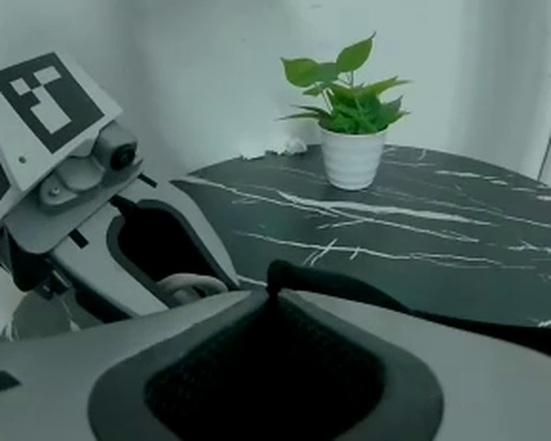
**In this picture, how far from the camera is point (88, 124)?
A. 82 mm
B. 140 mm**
B

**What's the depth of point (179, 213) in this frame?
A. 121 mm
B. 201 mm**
B

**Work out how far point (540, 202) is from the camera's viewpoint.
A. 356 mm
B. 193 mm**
A

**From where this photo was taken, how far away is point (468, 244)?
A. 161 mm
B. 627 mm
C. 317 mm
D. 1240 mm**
C

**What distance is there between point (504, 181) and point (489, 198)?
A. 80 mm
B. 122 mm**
A

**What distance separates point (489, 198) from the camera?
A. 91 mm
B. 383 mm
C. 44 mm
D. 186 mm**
B

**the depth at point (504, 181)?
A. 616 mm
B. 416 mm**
B

